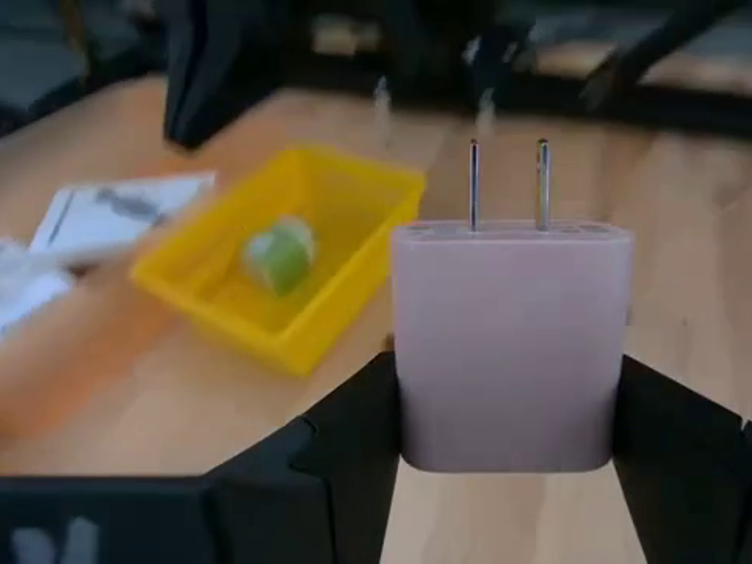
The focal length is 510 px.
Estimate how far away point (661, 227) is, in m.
0.37
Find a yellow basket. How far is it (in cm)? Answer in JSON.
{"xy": [353, 196], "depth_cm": 35.8}
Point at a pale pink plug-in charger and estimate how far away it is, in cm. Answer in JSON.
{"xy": [509, 287], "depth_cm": 8.0}
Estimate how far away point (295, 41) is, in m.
0.26
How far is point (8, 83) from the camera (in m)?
2.60
